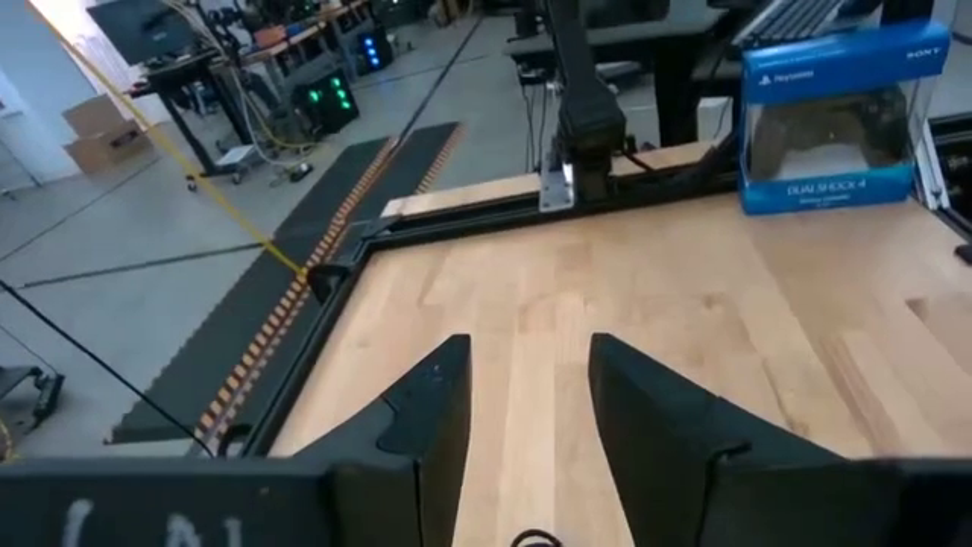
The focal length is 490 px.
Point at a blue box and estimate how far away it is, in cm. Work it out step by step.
Pixel: (839, 88)
Edges: (837, 35), (853, 205)
Size in pixels = √((853 - 837)² + (205 - 35)²) = 171 px
Physical size ≈ 19.1 cm
Distance from the camera = focal length · physical size / size in pixels = 490 · 19.1 / 171 = 54.7 cm
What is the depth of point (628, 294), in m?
0.562
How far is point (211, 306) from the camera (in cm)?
256.5
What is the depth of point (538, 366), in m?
0.510
